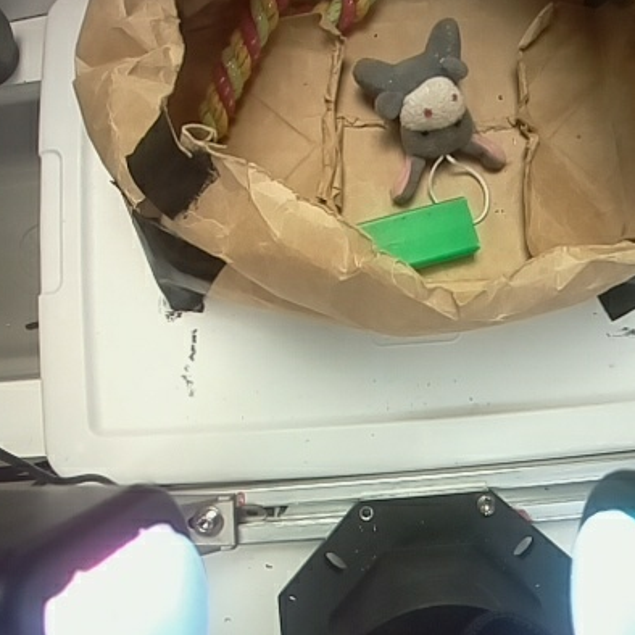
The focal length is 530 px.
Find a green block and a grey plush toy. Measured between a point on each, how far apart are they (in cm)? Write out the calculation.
Green block: pixel (427, 236), depth ≈ 27.5 cm
Grey plush toy: pixel (416, 92), depth ≈ 25.9 cm
Offset across the image ≈ 6.9 cm
Depth offset = 27.5 − 25.9 = 1.6 cm
Total distance = √(offset across the image² + depth offset²) = √(6.9² + 1.6²) = 7.1 cm
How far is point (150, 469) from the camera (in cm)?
28.0
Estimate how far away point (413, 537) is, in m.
0.258
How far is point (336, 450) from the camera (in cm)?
27.8
